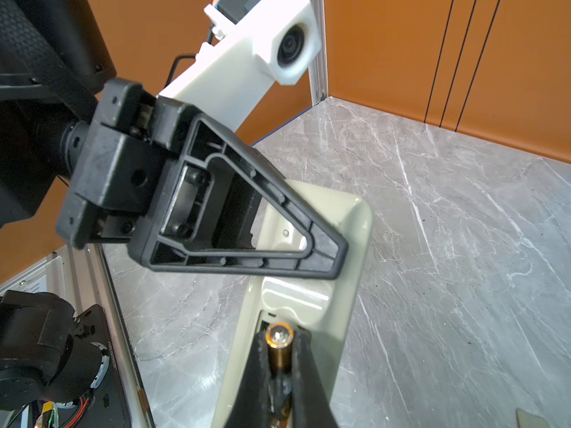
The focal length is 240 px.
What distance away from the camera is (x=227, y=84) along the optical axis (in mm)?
126

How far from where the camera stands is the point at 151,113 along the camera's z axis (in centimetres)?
9.9

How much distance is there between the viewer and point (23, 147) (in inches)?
5.27

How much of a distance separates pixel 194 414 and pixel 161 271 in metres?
0.278

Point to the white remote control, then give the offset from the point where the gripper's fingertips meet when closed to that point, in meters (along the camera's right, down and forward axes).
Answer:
(322,296), offset (0.016, -0.016, 0.003)

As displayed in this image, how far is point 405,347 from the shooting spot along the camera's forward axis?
28.9cm

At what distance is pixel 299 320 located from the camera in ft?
0.329

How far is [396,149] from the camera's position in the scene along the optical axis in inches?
20.53

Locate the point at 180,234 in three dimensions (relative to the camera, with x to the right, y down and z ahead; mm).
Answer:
(-44, 8, 102)

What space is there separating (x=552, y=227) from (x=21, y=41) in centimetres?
55.9

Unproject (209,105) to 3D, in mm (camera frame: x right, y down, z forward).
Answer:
(-41, -55, 127)

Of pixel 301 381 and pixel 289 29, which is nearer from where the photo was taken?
pixel 301 381

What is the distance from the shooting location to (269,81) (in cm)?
13.9

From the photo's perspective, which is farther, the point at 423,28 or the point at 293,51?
the point at 423,28

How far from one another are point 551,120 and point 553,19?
0.497 ft

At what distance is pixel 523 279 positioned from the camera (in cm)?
31.1

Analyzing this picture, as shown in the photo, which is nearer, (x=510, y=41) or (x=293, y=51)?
(x=293, y=51)

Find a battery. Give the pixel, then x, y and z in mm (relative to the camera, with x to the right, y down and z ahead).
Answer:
(278, 339), at (-3, 42, 88)

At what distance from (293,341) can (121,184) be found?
8.4 cm
